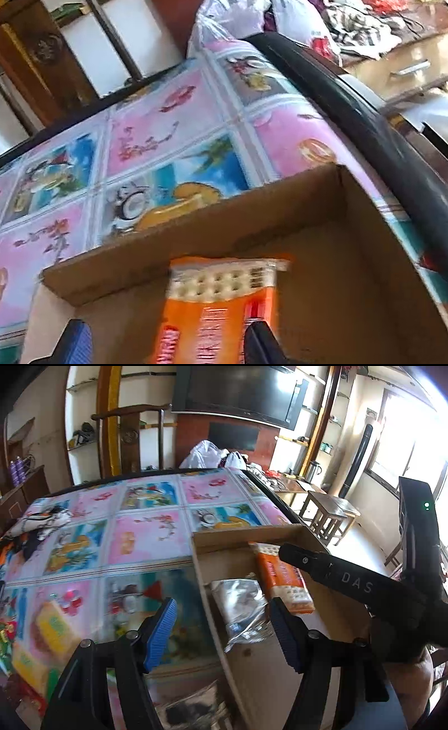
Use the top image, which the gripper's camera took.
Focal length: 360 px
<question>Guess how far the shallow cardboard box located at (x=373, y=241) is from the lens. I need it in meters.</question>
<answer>0.168</answer>
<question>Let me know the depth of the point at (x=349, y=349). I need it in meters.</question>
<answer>0.148</answer>
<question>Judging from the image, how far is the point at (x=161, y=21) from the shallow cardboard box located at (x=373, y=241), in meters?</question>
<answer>1.429</answer>
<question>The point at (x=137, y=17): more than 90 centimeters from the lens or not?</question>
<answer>yes</answer>
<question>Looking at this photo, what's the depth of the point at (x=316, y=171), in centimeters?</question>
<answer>19.3</answer>
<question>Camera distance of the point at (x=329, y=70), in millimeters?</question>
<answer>353</answer>
